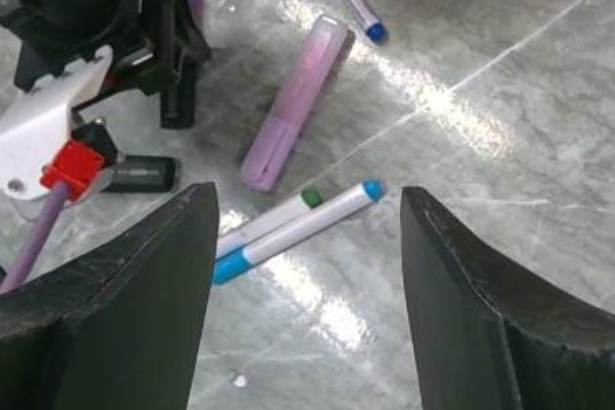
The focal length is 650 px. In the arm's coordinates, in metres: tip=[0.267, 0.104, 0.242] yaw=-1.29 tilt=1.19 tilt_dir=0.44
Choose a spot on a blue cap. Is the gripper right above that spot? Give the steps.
Blue cap: pixel (233, 263)
Going straight down, the gripper lands at: (477, 264)
Offset right in the image ~ -0.147 m
Offset up in the image ~ 0.003 m
Image right, in the arm's axes = (cos(yaw), sin(yaw)) = (cos(-1.29), sin(-1.29)) = (0.277, -0.961)
Image up, in the arm's axes = (-sin(yaw), cos(yaw)) = (0.961, 0.277)
Move = offset right * image right + offset up * image up = -0.147 * (0.277, -0.961) + 0.003 * (0.961, 0.277) = (-0.038, 0.142) m
New position = tip + move = (0.267, 0.104) + (-0.038, 0.142) = (0.229, 0.246) m
Distance to move = sqrt((-0.038)**2 + 0.142**2) = 0.147 m
Lined up (within 0.02 m)? 0.147 >= 0.02, so no
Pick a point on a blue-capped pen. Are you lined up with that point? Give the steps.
Blue-capped pen: pixel (372, 23)
Going straight down, the gripper lands at: (477, 264)
Offset right in the image ~ -0.053 m
Offset up in the image ~ 0.145 m
Image right, in the arm's axes = (cos(yaw), sin(yaw)) = (cos(-1.29), sin(-1.29)) = (0.277, -0.961)
Image up, in the arm's axes = (-sin(yaw), cos(yaw)) = (0.961, 0.277)
Move = offset right * image right + offset up * image up = -0.053 * (0.277, -0.961) + 0.145 * (0.961, 0.277) = (0.125, 0.091) m
New position = tip + move = (0.267, 0.104) + (0.125, 0.091) = (0.392, 0.195) m
Distance to move = sqrt(0.125**2 + 0.091**2) = 0.155 m
Lined up (within 0.02 m)? 0.155 >= 0.02, so no
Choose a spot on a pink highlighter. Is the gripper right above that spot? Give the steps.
Pink highlighter: pixel (291, 106)
Going straight down, the gripper lands at: (477, 264)
Offset right in the image ~ -0.106 m
Offset up in the image ~ 0.097 m
Image right, in the arm's axes = (cos(yaw), sin(yaw)) = (cos(-1.29), sin(-1.29)) = (0.277, -0.961)
Image up, in the arm's axes = (-sin(yaw), cos(yaw)) = (0.961, 0.277)
Move = offset right * image right + offset up * image up = -0.106 * (0.277, -0.961) + 0.097 * (0.961, 0.277) = (0.064, 0.129) m
New position = tip + move = (0.267, 0.104) + (0.064, 0.129) = (0.331, 0.233) m
Distance to move = sqrt(0.064**2 + 0.129**2) = 0.144 m
Lined up (within 0.02 m)? 0.144 >= 0.02, so no
